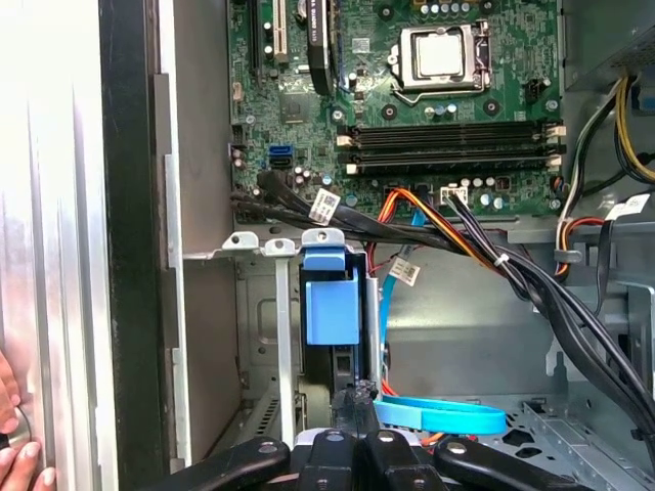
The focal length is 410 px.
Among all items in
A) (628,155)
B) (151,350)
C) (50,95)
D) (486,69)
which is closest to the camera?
(151,350)

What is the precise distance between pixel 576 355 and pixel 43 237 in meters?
0.39

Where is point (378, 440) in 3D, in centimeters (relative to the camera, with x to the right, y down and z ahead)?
(1.4, 5.3, 11.2)

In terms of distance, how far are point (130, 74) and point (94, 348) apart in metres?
0.26

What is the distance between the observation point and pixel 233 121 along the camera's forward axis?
0.31m

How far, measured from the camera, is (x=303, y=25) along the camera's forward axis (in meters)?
0.30

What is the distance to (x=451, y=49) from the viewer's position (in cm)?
29.5

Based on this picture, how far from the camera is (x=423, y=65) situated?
29.6 centimetres

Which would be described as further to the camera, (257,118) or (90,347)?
(90,347)

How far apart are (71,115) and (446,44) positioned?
0.30m

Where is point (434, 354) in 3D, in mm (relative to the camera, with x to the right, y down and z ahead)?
(85, 83, 320)

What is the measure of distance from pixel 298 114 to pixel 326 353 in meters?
0.20

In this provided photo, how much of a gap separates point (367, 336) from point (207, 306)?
0.393 ft

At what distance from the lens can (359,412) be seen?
0.15m

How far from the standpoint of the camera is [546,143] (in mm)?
284

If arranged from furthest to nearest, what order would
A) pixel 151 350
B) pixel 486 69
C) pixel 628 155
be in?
1. pixel 486 69
2. pixel 628 155
3. pixel 151 350

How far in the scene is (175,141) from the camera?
0.16m

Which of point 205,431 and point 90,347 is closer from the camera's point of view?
point 205,431

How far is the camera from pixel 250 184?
307 millimetres

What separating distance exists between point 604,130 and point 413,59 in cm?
15.0

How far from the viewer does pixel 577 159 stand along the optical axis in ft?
0.95

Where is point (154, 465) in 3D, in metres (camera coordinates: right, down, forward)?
(-0.067, 0.083, 0.154)

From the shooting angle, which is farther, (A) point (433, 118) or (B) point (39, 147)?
(B) point (39, 147)
